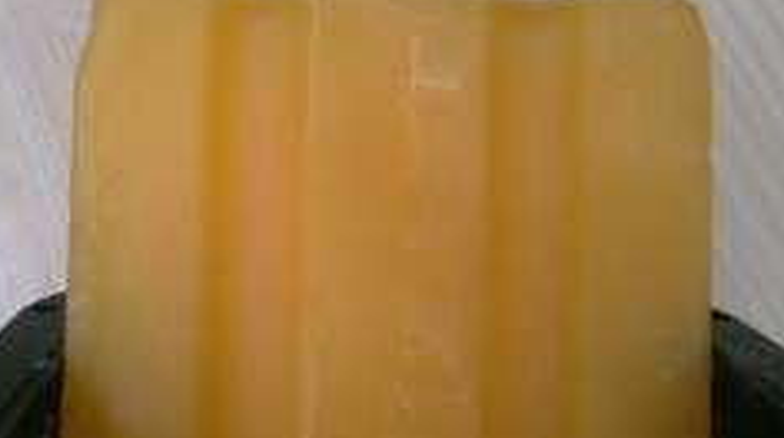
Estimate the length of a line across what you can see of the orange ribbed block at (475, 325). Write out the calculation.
True size: about 6.7 cm
Edge pixels: (67, 322), (708, 328)
Size in pixels = sqrt((708 - 67)^2 + (328 - 322)^2) = 641 px
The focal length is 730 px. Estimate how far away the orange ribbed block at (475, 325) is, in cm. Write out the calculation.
Distance from the camera = focal length * true size / size in pixels = 730 * 6.7 / 641 = 7.6 cm
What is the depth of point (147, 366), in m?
0.074
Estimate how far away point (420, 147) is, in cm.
7.3
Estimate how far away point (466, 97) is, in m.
0.074
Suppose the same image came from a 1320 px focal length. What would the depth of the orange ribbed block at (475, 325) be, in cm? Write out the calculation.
Distance from the camera = focal length * true size / size in pixels = 1320 * 6.7 / 641 = 13.8 cm
